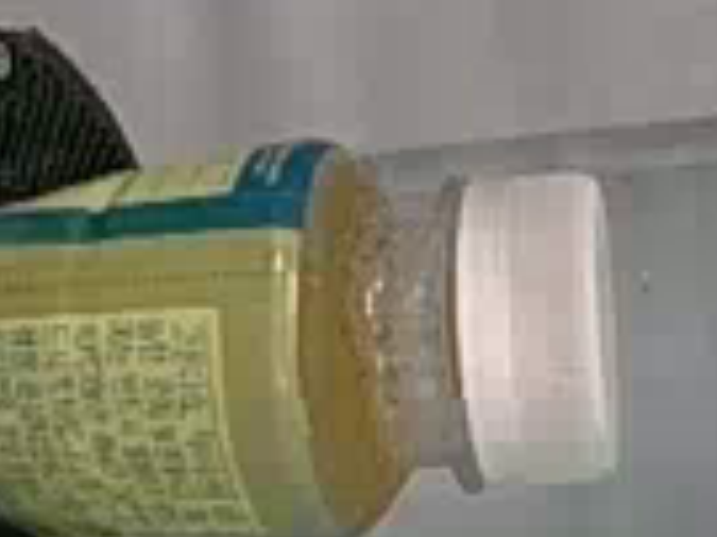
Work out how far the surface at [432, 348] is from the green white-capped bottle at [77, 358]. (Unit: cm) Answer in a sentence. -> The distance from the surface at [432, 348] to the green white-capped bottle at [77, 358] is 4.2cm.
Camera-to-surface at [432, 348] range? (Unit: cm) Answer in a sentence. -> In camera coordinates, the surface at [432, 348] has a depth of 14.0cm.
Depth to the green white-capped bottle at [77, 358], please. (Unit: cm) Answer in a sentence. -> The estimated depth of the green white-capped bottle at [77, 358] from the camera is 14.1cm.
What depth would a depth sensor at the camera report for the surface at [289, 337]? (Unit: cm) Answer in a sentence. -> The distance between the lens and the surface at [289, 337] is 13.4cm.
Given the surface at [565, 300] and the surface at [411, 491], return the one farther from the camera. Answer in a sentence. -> Measured from the camera, the farther of the surface at [565, 300] and the surface at [411, 491] is the surface at [411, 491].
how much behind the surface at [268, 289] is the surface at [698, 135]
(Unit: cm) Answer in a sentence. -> The distance from the camera to the surface at [698, 135] exceeds that to the surface at [268, 289] by 17.5cm.
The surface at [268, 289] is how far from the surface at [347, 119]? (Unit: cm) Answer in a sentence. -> The vector from the surface at [347, 119] to the surface at [268, 289] has a length of 20.0cm.
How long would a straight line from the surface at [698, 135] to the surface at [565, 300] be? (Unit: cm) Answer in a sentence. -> Going straight from the surface at [698, 135] to the surface at [565, 300] covers 19.1cm.
